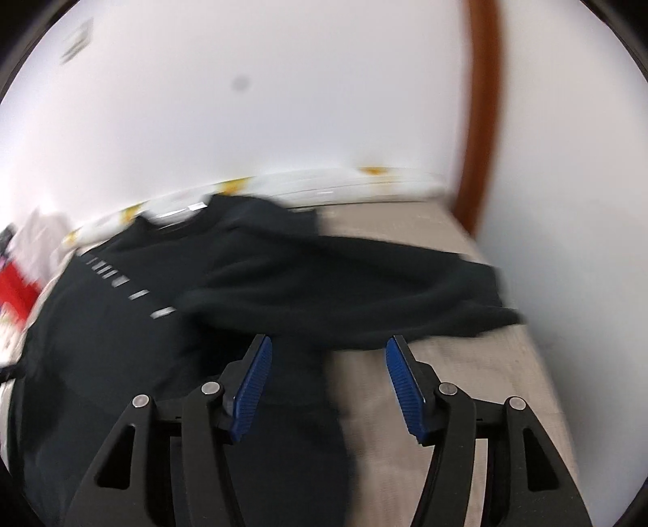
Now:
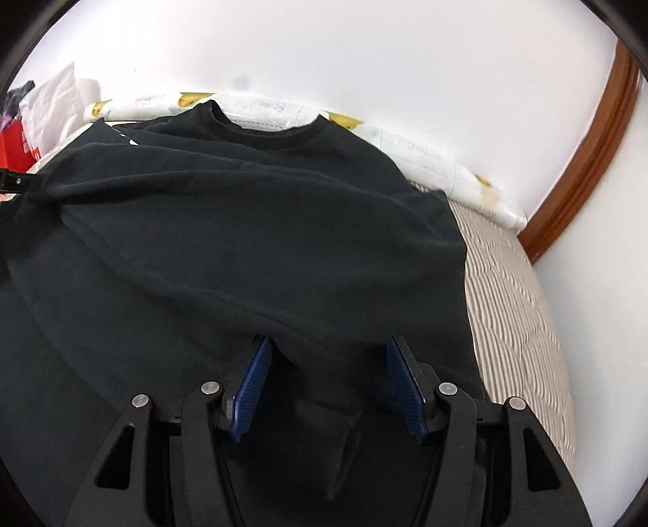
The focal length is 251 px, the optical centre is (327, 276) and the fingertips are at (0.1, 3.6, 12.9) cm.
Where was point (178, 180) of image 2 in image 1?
[133, 287]
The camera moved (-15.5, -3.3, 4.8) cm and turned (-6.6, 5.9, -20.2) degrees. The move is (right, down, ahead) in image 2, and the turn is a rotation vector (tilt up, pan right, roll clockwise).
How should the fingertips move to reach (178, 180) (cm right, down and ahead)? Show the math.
Same point in image 1: (133, 287)
Lens distortion: too large to triangulate
Depth by eye ≈ 16.0 cm
Right of the camera ≈ -11.7 cm
Down from the camera ≈ -7.5 cm
From the fingertips = (right, down, depth) - fingertips = (-11.7, -7.5, 16.0) - (0.1, 3.6, 12.9) = (-11.8, -11.1, 3.1) cm
Between the fingers? no
